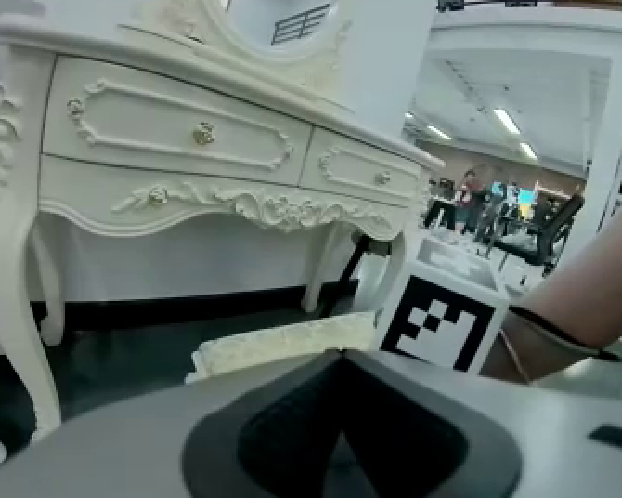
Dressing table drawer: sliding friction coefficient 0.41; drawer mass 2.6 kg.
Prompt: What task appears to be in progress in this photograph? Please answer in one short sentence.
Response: A gripper appears to be moving near a dressing table and its stool, although the exact task is not clear.

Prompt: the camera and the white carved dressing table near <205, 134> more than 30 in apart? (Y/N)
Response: N.

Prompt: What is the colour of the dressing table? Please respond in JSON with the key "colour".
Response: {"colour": "white"}

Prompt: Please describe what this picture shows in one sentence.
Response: The picture shows an ornate white dressing table with drawers and a mirror, a pale seat below it, a black-and-white marker cube beside a person's arm, and a busy office-like room in the background.

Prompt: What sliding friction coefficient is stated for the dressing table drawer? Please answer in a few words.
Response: 0.41 (no unit)

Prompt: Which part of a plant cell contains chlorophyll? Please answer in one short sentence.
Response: Chlorophyll is contained in the chloroplasts.

